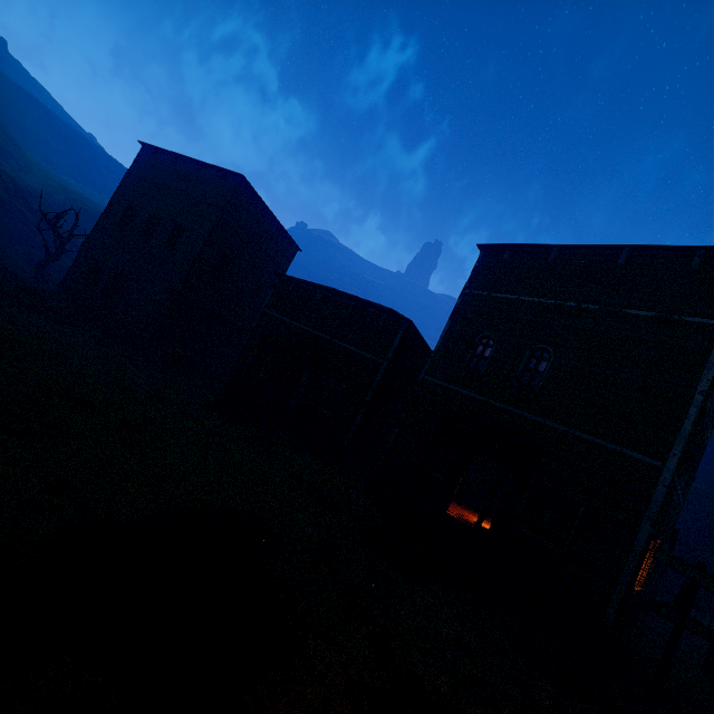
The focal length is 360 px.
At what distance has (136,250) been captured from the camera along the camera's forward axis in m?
20.6

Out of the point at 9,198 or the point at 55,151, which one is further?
the point at 55,151

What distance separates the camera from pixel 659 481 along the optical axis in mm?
8750

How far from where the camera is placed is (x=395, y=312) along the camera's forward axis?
1659 centimetres

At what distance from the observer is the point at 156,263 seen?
20.0 meters

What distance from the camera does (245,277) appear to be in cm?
2358

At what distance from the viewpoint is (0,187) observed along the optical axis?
36.3 meters

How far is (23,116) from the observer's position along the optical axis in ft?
227

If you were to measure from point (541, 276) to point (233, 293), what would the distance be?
17969 millimetres

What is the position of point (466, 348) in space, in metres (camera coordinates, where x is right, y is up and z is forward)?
(4.24, 0.32, 13.77)

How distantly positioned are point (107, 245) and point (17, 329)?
1099cm

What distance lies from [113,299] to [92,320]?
188 centimetres

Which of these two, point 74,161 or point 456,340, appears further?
point 74,161

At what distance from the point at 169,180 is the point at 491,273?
63.2 ft

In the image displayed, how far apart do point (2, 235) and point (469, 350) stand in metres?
41.6

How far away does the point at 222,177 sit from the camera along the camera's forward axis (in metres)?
20.1

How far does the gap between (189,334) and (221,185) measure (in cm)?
869

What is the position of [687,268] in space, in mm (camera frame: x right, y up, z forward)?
(9389, 2517, 10133)

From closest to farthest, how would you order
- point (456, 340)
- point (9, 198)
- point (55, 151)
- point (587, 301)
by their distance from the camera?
point (587, 301), point (456, 340), point (9, 198), point (55, 151)

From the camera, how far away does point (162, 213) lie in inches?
816

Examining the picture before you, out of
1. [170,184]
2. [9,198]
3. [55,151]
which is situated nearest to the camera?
[170,184]

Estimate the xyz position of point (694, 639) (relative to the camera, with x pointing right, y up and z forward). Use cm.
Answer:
(1514, -1269, 1602)

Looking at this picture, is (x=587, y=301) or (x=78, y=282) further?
(x=78, y=282)
